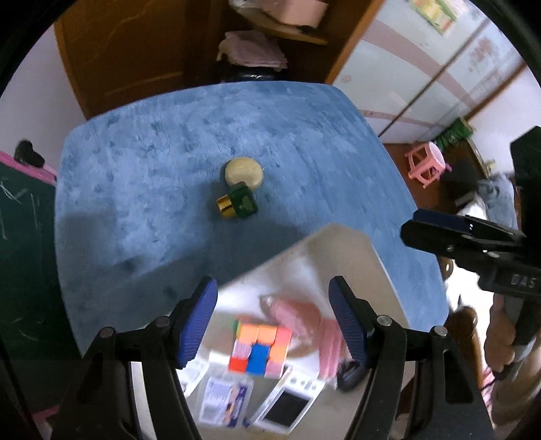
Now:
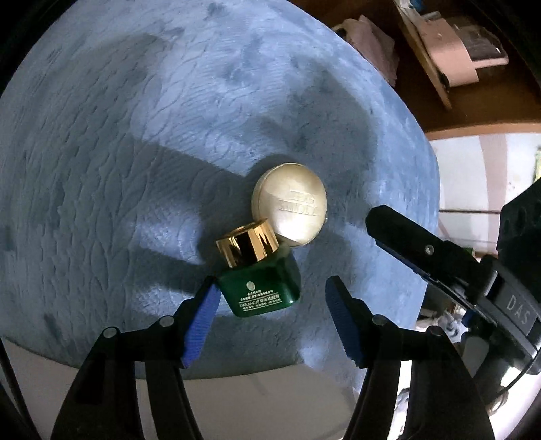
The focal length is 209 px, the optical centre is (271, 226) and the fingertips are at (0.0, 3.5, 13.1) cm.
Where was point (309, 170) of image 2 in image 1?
[243, 158]
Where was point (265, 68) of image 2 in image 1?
[197, 135]
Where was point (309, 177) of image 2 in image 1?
[244, 160]
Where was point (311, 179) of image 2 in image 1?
[246, 160]
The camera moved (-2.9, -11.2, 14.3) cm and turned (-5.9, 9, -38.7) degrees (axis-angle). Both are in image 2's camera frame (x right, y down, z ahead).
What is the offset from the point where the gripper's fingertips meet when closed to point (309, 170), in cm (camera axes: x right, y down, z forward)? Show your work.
Match in image 1: (243, 158)
Lens distortion: too large to triangulate
Depth by eye ≈ 13.4 cm
Right of the camera = (x − centre x) × depth / focal length = (309 − 271) × 13.4 / 209 = 2.4 cm
Down from the camera = (y − centre y) × depth / focal length = (170 − 226) × 13.4 / 209 = -3.6 cm
Offset = (right, down, depth) − fingertips = (2.4, -3.6, 13.4) − (0.0, 3.5, 13.1) = (2.4, -7.1, 0.3) cm
Between the fingers? no
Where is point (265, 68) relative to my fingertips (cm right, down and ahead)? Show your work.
Match in image 1: (197, 135)
Lens distortion: significant, but it mostly cancels in the depth
With the camera's turn undone = (197, 135) rotated by (5.9, -9, 38.7) degrees = (246, 63)
Shift in x = 246 − 265 = -19 px
Pixels from centre = 246 − 271 = -25 px
Depth = (focal length × move right − pixels from centre × move ahead) / shift = (209 × (-2.9) − (-25) × 14.3) / (-19) = (-606.1 − (-357.5)) / (-19) = -248.6 / (-19) = 13.1 cm
Right of the camera ≈ -0.4 cm
Down from the camera ≈ -12.6 cm
Offset = (right, down, depth) − fingertips = (-0.4, -12.6, 13.1) − (0.0, 3.5, 13.1) = (-0.4, -16.1, 0.0) cm
Between the fingers? no
